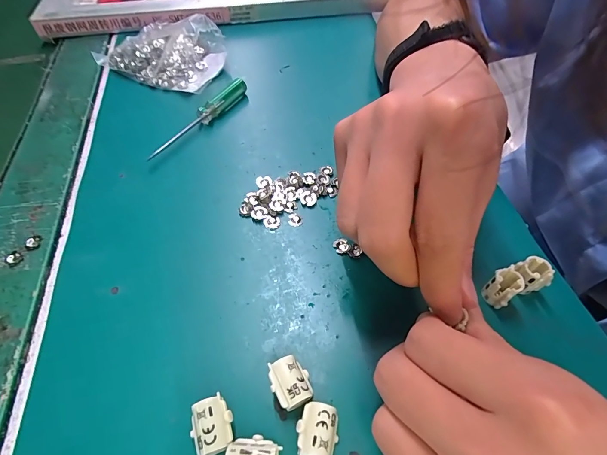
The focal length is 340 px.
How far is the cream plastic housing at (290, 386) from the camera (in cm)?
16.6
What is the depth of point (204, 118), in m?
0.278
